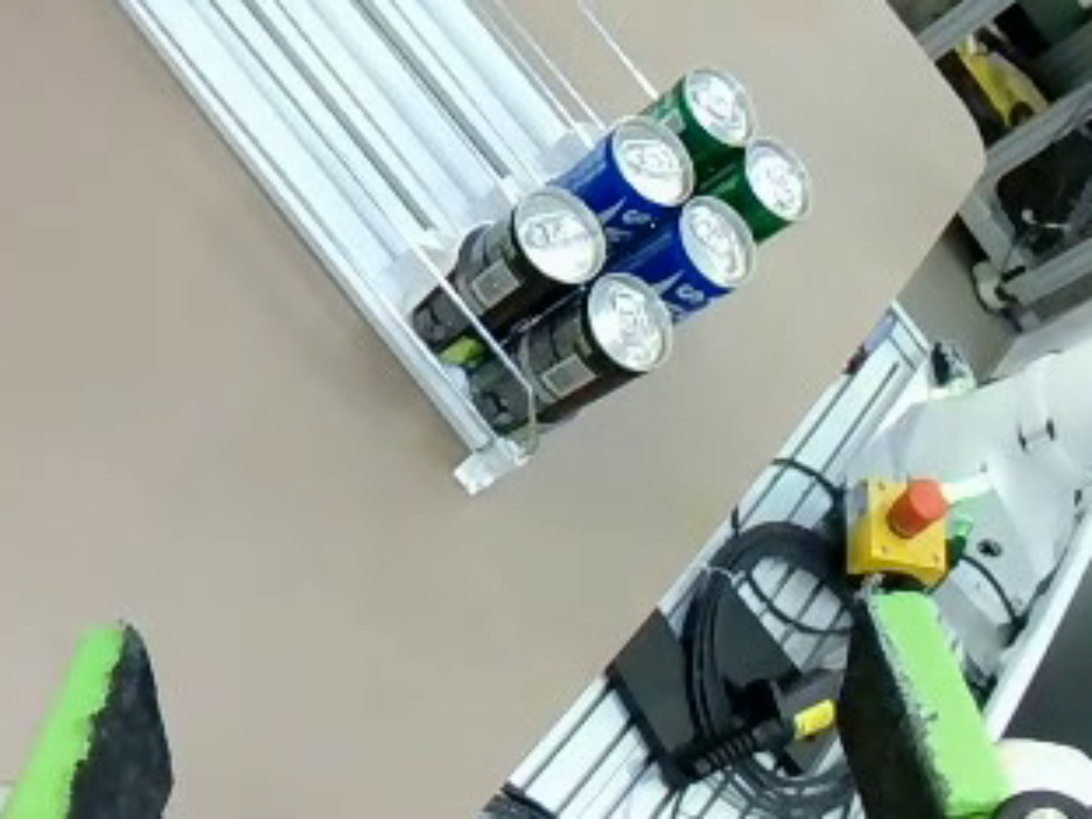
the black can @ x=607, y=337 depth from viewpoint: 24 in
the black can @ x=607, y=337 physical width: 2 in
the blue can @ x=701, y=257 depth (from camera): 25 in
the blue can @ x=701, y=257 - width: 2 in
